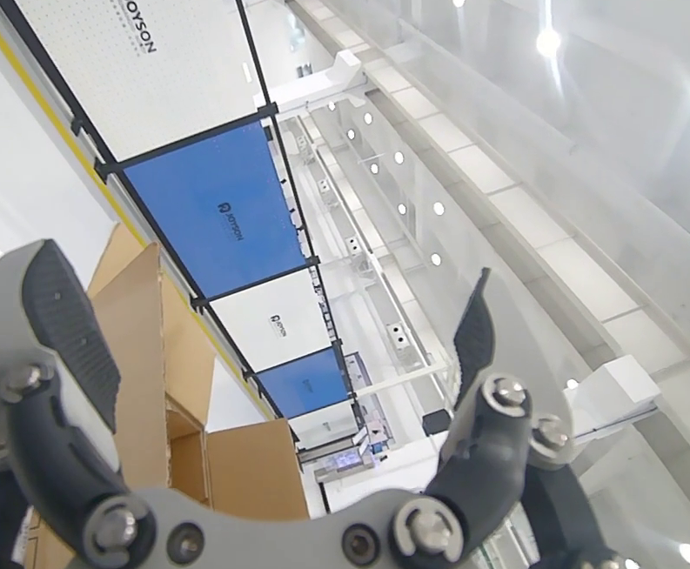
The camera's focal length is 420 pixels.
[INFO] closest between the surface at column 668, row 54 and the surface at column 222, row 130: the surface at column 222, row 130
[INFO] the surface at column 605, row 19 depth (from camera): 7.49 m
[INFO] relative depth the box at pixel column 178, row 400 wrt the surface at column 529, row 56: -8.57 m
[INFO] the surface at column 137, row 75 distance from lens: 2.04 m
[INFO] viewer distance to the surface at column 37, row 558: 0.24 m
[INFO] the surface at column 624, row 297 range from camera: 8.57 m
